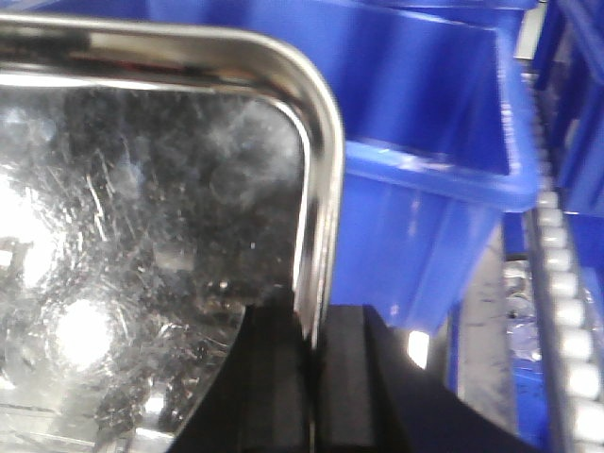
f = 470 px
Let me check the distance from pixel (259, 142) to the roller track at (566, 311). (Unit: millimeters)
about 398 mm

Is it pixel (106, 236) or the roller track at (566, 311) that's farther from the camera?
the roller track at (566, 311)

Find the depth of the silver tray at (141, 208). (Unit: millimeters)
about 149 mm

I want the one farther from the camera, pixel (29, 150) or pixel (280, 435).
pixel (29, 150)

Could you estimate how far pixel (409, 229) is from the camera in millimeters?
about 313 mm

